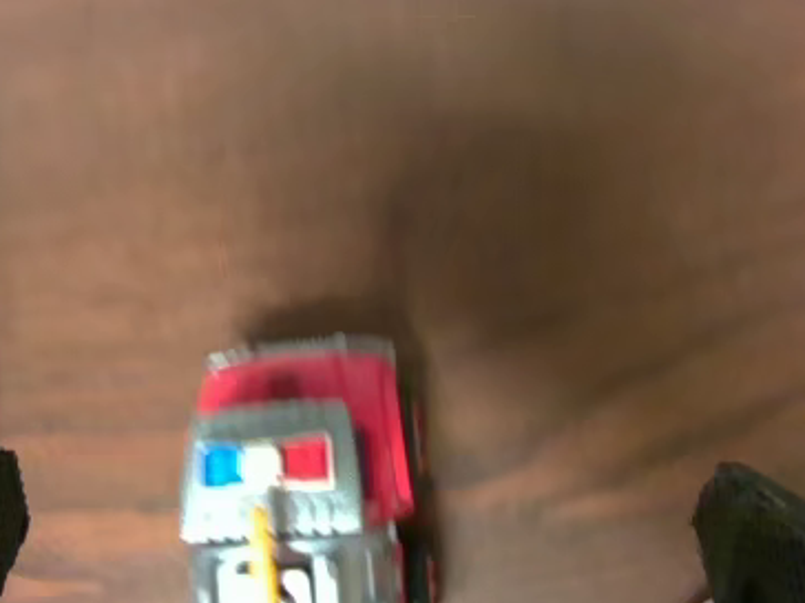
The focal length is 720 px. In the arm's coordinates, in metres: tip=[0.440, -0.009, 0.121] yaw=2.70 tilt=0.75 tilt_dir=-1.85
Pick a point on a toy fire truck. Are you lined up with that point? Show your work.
Toy fire truck: at (304, 471)
Going straight down, the gripper lands at: (409, 494)
Gap right in the image: about -0.020 m
Gap up in the image: about 0.005 m
Image right, in the arm's axes = (cos(yaw), sin(yaw)) = (cos(2.70), sin(2.70)) = (-0.904, 0.427)
Image up, in the arm's axes = (-sin(yaw), cos(yaw)) = (-0.427, -0.904)
Move = gap right * image right + gap up * image up = -0.020 * (-0.904, 0.427) + 0.005 * (-0.427, -0.904) = (0.016, -0.013) m
New position = tip + move = (0.440, -0.009) + (0.016, -0.013) = (0.456, -0.022) m
Length of the move = sqrt(0.016^2 + (-0.013)^2) = 0.021 m
Lined up (within 0.02 m)? 0.021 >= 0.02, so no
